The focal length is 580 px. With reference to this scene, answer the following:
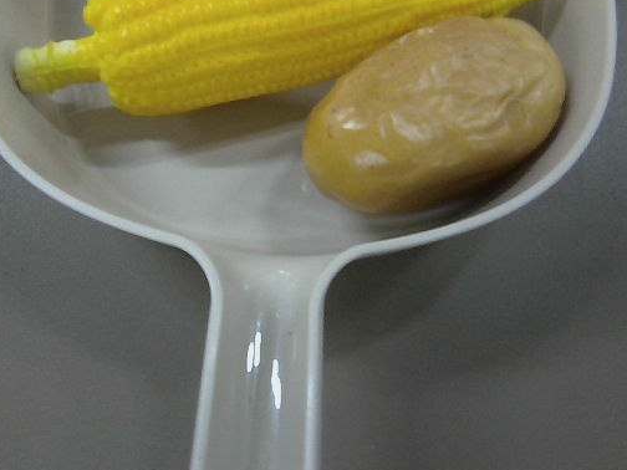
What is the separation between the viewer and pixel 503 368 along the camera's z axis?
0.215 m

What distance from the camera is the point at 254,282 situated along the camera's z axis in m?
0.167

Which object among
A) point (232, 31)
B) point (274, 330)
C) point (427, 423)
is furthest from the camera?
point (427, 423)

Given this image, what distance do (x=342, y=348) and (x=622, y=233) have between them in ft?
0.381

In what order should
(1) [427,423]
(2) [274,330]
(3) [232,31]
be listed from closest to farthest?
1. (2) [274,330]
2. (3) [232,31]
3. (1) [427,423]

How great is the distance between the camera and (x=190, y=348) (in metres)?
0.213

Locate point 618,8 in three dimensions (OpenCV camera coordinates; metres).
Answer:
(0.128, -0.095, 0.244)

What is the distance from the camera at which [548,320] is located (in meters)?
0.219

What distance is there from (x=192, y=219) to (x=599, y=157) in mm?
161

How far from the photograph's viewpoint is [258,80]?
201mm

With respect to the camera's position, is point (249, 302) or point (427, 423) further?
point (427, 423)

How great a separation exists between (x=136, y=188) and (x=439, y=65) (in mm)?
120

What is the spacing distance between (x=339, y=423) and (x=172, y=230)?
0.094 meters

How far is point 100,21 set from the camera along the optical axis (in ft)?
0.616

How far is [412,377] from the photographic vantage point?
0.701 ft

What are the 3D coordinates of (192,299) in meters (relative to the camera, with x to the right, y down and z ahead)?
(-0.046, 0.024, 0.216)

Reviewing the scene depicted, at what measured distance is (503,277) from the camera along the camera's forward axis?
22.1 cm

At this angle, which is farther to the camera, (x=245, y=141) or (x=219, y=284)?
(x=245, y=141)

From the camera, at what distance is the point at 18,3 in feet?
0.726

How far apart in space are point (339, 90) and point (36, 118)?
4.63 inches

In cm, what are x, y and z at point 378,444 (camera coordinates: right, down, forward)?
(2.3, 7.5, 20.9)

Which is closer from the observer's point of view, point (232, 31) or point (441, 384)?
point (232, 31)

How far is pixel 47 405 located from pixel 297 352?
0.109 meters
